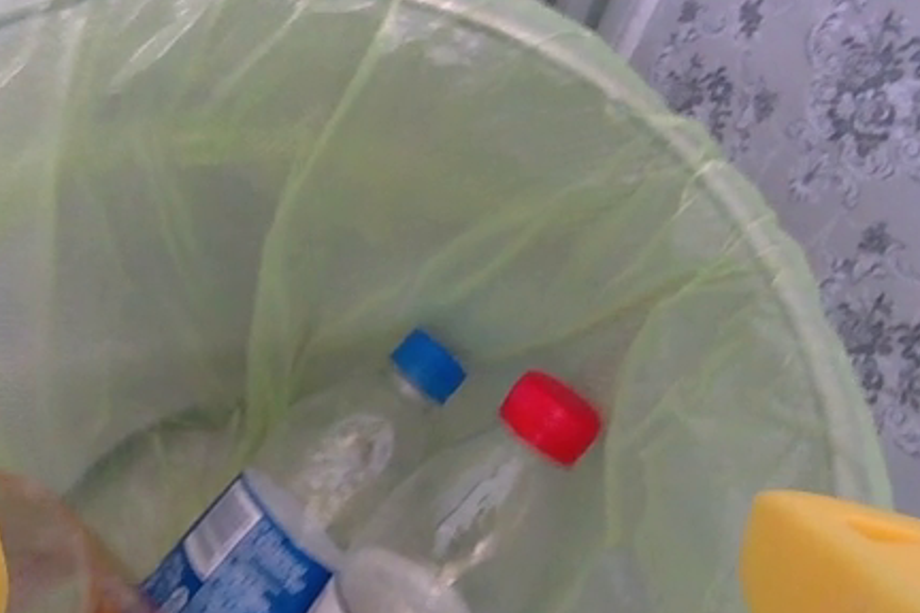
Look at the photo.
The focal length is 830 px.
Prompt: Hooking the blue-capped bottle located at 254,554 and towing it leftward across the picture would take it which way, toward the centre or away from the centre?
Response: away from the centre

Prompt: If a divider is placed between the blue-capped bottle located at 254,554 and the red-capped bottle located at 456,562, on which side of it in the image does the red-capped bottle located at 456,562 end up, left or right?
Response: right

